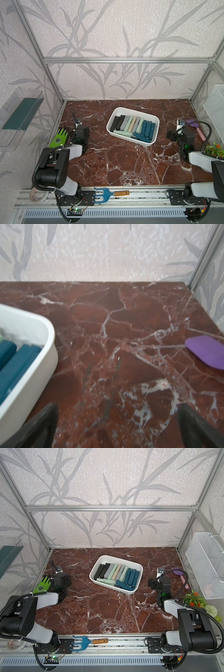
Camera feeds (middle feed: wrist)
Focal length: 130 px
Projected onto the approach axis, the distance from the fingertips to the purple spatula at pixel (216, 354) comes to 0.14 m.
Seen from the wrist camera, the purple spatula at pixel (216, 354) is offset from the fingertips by 0.19 m to the right.
